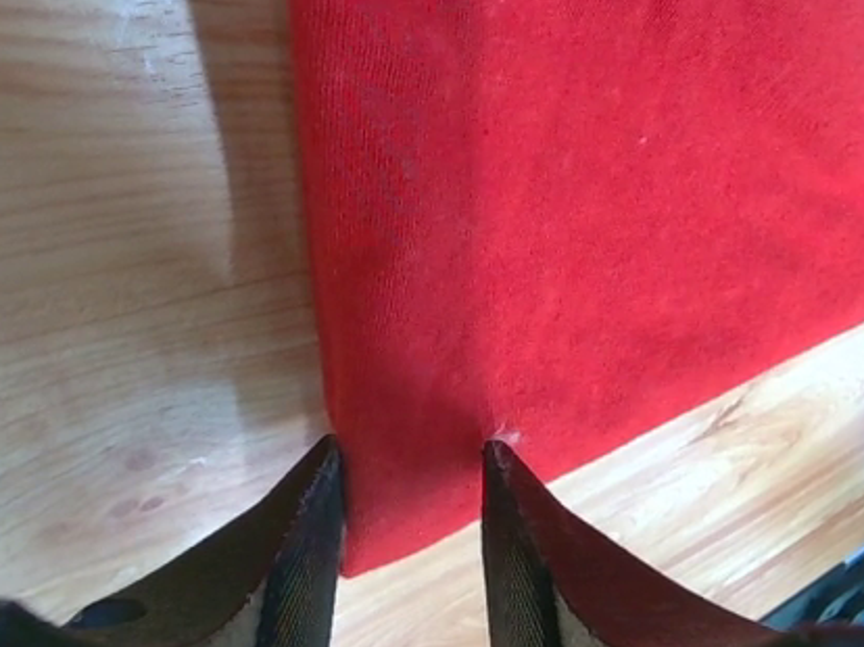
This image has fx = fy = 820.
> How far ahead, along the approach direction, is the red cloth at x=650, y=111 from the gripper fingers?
1.7in
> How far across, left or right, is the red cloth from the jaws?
1.6in right
